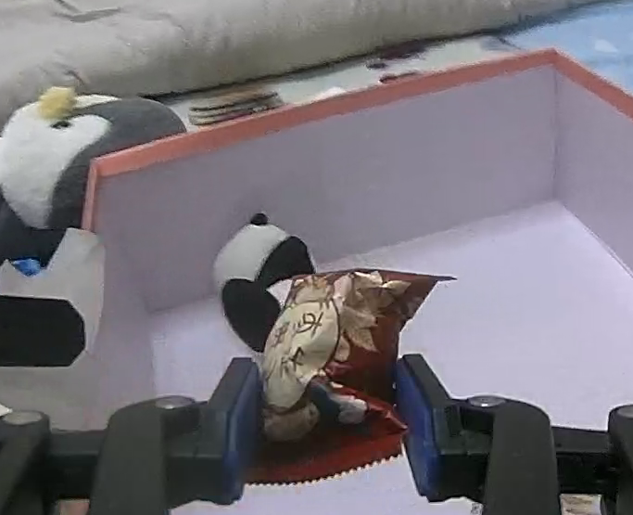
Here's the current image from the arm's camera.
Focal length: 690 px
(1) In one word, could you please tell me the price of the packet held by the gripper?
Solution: Unknown
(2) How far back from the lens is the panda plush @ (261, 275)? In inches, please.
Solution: 15.7
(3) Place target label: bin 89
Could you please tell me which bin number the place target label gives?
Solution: Bin 89
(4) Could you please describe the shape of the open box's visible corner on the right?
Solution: Angular, with straight edges
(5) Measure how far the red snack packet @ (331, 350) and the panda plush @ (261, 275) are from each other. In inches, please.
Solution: 10.3
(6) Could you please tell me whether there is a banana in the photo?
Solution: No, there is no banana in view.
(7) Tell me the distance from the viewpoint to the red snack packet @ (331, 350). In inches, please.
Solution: 5.5
